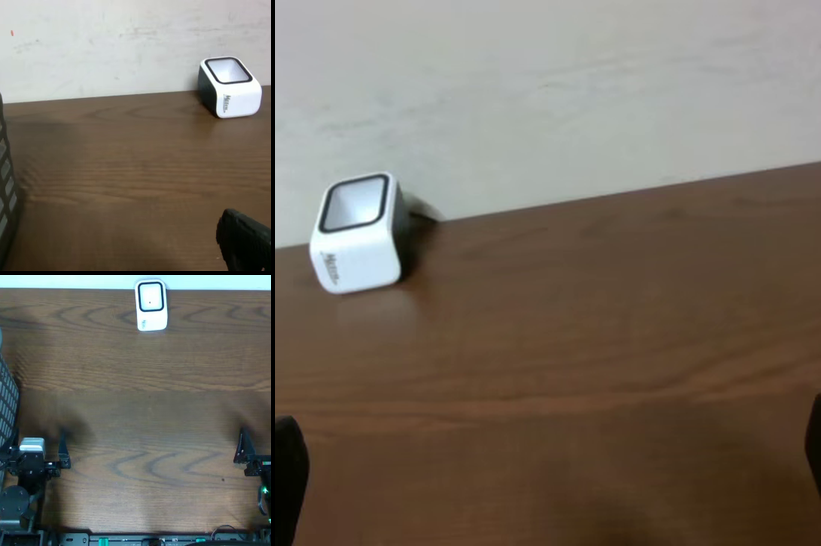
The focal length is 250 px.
In camera coordinates, the spot at pixel (22, 236) has a depth of 26.2 centimeters.
The nearer to the camera, of the spot at pixel (170, 99) and the spot at pixel (168, 230), is the spot at pixel (168, 230).
Between the spot at pixel (80, 98) and the spot at pixel (21, 19), the greater distance from the camera belongs to the spot at pixel (80, 98).
